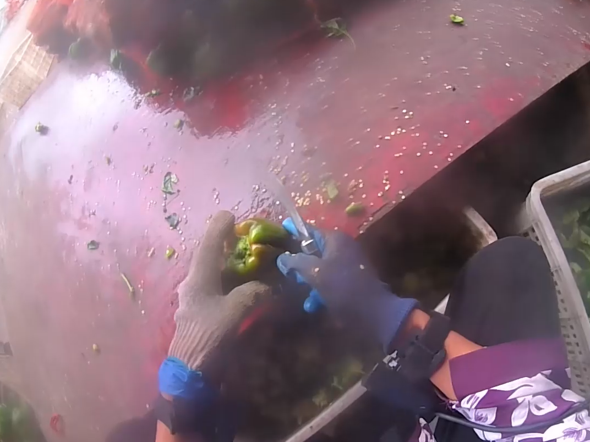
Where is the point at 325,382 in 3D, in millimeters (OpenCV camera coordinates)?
(43, 252, 489)

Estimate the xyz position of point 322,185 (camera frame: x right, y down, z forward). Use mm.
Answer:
(35, -46, 438)

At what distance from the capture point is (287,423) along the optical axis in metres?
0.52

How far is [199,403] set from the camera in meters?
0.28

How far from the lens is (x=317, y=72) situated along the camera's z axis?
51.7 cm

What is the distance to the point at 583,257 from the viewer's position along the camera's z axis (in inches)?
18.45

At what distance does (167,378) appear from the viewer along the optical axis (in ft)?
0.92

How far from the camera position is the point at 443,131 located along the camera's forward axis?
0.41 m

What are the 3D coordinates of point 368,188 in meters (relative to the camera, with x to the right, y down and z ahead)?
(0.090, -0.041, 0.417)

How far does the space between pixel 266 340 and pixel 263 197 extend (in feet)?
0.83

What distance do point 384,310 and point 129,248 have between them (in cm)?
41.5

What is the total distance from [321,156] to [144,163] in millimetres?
316

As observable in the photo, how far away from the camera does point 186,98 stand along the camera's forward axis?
582mm

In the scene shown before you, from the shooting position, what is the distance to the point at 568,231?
478 mm

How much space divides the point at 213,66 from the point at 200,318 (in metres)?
0.49

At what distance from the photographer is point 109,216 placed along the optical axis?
540 mm

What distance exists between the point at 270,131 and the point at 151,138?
0.24 metres
